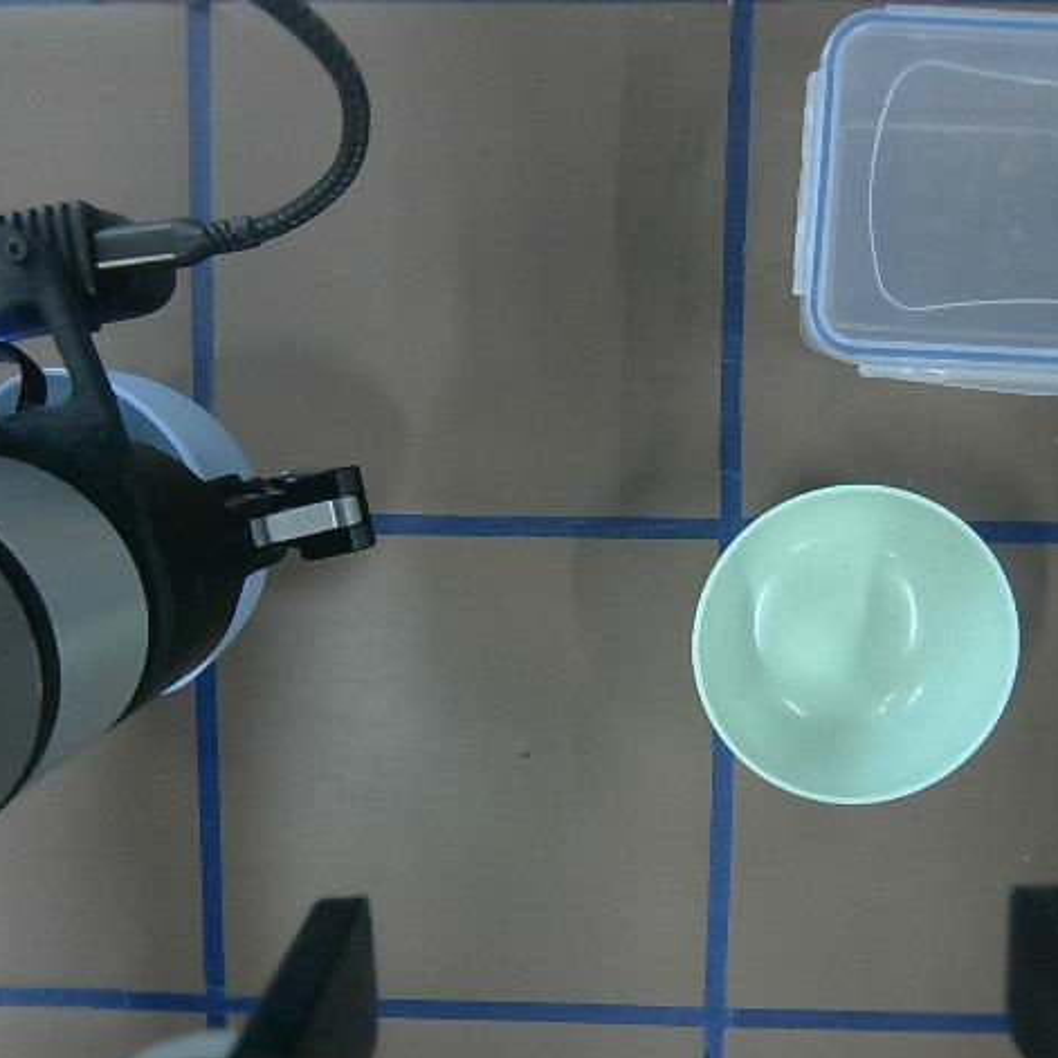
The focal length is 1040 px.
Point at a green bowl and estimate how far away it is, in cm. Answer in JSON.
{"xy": [854, 634], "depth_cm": 47.6}
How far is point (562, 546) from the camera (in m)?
0.482
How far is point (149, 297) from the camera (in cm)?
28.7
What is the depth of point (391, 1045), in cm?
50.7
